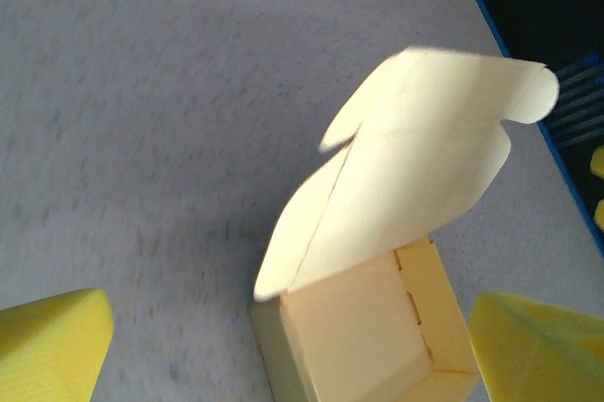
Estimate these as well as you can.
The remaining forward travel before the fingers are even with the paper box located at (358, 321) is 14 centimeters.
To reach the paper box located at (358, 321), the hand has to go right.
